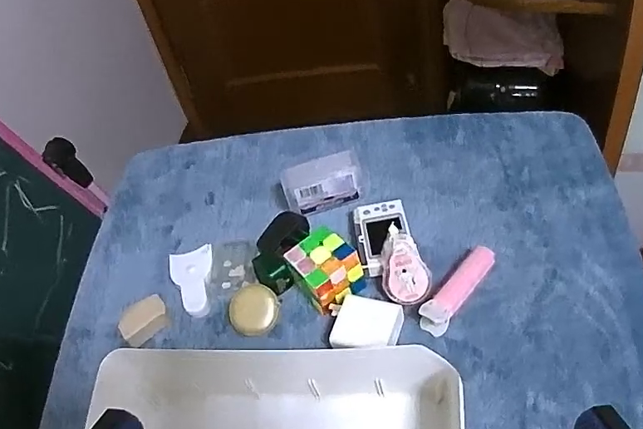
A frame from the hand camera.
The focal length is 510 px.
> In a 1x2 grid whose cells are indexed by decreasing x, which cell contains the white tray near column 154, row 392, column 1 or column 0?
column 1
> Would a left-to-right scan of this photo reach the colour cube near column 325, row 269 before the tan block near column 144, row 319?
no
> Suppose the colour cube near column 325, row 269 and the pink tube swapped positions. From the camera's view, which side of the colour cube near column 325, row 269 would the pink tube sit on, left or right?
left
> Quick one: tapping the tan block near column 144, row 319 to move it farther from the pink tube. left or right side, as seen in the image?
right
